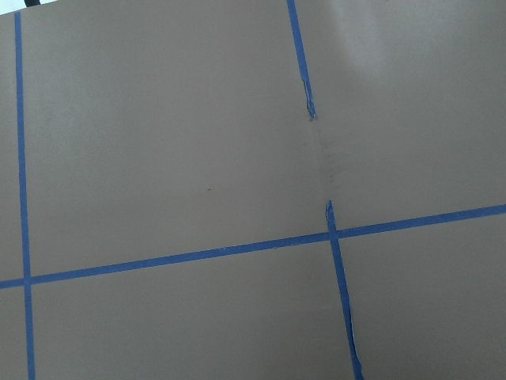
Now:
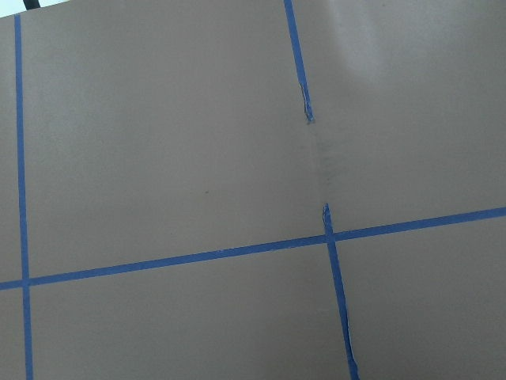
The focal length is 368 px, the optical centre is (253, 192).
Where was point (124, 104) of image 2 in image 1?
[125, 101]
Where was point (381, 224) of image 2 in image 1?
[385, 221]
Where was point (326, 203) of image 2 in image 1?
[329, 200]
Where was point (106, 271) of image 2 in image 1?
[108, 269]
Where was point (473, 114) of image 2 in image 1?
[477, 110]
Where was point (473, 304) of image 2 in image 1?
[479, 302]
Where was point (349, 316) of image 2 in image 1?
[352, 314]
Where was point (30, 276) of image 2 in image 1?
[31, 275]
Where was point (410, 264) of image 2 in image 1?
[414, 261]
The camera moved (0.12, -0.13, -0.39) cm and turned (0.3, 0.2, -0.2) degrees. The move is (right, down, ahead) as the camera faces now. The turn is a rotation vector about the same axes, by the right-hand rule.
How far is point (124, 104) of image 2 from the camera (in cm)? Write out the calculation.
Same point in image 1: (125, 101)
Lens distortion: small
With the camera's turn undone = (125, 101) rotated by (-0.3, -0.2, 0.2) degrees = (124, 102)
Shift in y = 102 - 104 = -2 px, too small to triangulate
Depth by eye ≈ 50.7 cm
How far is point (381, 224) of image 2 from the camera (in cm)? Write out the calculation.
Same point in image 1: (385, 221)
Lens distortion: small
With the camera's turn undone = (385, 221) rotated by (-0.3, -0.2, 0.2) degrees = (384, 223)
Shift in x = 384 - 381 = 3 px, too small to triangulate
Depth by eye ≈ 43.7 cm
